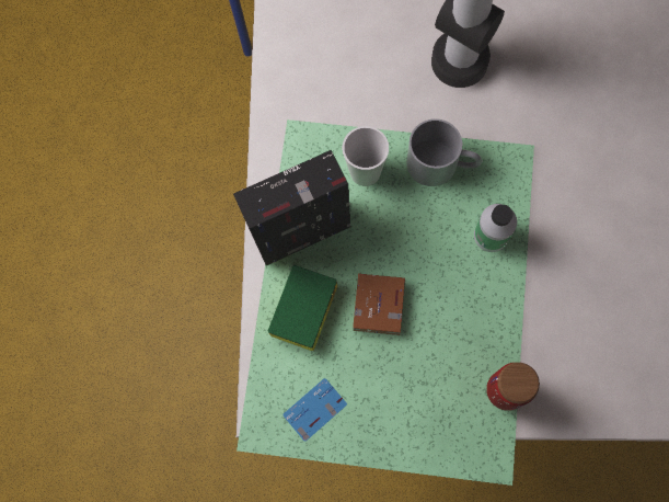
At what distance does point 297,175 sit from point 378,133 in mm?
190

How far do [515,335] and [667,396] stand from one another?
0.245 m

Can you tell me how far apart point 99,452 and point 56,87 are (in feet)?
3.542

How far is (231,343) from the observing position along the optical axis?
2.230 m

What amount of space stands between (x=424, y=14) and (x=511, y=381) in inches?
26.26

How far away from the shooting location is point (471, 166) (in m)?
1.316

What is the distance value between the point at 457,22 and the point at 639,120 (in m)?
0.371

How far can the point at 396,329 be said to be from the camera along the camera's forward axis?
1.252 m

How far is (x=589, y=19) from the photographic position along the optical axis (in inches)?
55.71

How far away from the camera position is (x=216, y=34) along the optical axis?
248.4 cm

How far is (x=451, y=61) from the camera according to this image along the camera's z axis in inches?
53.28

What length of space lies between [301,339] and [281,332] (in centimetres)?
3.2

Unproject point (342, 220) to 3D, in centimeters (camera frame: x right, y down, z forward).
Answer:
(1.2, -4.7, 127.3)

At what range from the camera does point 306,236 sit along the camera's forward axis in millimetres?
1262

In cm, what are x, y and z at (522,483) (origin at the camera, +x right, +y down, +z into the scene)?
(48.7, 60.1, 210.8)

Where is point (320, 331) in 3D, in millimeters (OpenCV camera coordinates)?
(-22, 125, 1270)

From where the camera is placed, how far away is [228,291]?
89.37 inches

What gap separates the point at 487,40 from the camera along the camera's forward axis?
4.167 ft
